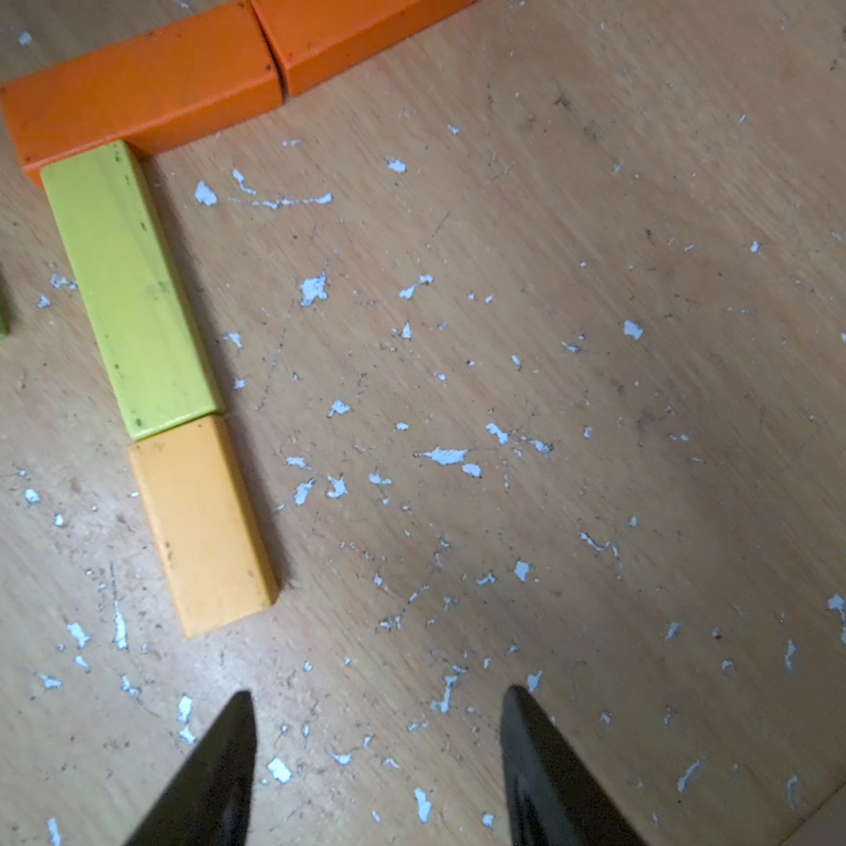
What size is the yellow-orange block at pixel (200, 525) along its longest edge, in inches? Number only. 2.4
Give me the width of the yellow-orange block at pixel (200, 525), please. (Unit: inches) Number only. 1.2
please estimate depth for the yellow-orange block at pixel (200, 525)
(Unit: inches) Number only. 6.1
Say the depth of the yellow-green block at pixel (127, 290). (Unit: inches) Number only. 6.3
